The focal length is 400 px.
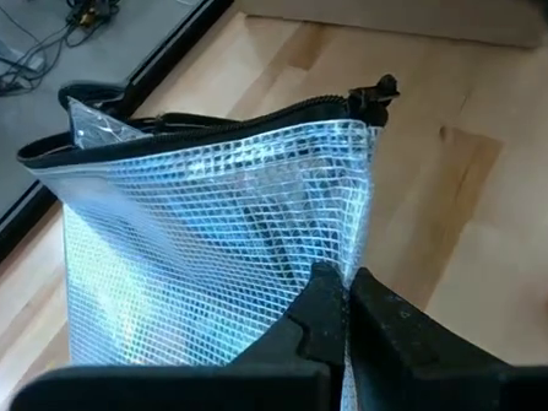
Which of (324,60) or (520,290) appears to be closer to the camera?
(520,290)

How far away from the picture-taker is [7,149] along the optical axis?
2.030 metres

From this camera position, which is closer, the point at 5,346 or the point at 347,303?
the point at 347,303

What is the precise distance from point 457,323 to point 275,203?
0.552 feet

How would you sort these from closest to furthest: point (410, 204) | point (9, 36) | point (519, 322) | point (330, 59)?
point (519, 322) < point (410, 204) < point (330, 59) < point (9, 36)

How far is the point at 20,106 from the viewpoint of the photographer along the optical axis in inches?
86.26

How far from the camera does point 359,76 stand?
14.03 inches

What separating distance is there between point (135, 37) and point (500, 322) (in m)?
2.375

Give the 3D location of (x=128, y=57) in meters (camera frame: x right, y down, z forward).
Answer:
(-0.752, -0.769, 2.131)

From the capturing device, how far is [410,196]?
0.925ft

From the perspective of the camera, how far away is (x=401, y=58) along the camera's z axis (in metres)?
0.354

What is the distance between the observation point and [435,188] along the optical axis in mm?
279

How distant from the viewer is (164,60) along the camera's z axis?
43.3 cm

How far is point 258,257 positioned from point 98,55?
2.418 meters

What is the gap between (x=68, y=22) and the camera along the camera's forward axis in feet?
7.953

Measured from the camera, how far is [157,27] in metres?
2.201

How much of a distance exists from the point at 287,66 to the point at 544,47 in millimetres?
226

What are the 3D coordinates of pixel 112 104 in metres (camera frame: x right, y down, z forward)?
(-0.158, -0.099, 0.405)

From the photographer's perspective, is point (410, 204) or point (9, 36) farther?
point (9, 36)

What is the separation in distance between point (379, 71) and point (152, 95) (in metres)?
0.232

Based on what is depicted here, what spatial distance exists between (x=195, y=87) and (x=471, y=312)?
0.326 meters

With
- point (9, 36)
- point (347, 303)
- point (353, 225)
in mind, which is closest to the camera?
point (347, 303)

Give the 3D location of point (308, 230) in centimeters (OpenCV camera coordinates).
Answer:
(1.1, 0.8, 12.4)
